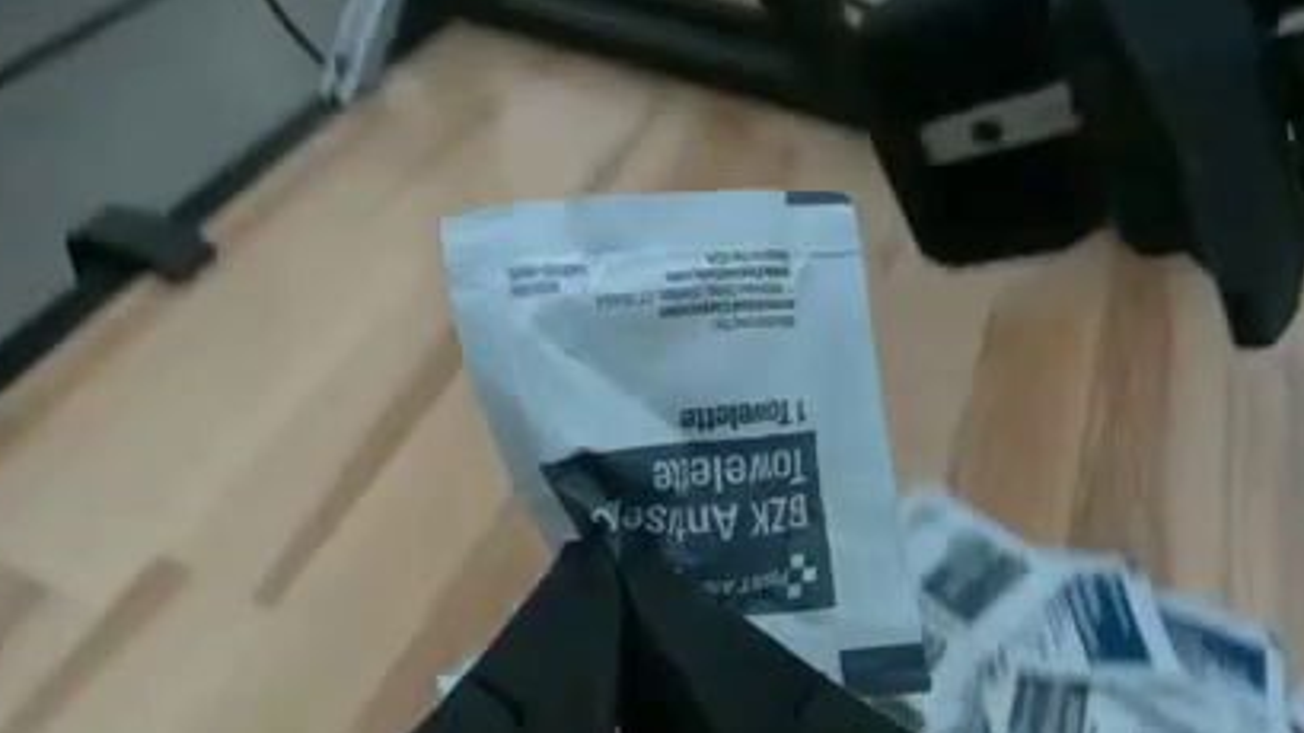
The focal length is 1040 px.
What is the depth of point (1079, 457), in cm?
38.1
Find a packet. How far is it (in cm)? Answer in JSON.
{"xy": [664, 333], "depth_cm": 11.5}
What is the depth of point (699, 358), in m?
0.115
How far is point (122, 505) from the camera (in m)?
0.348
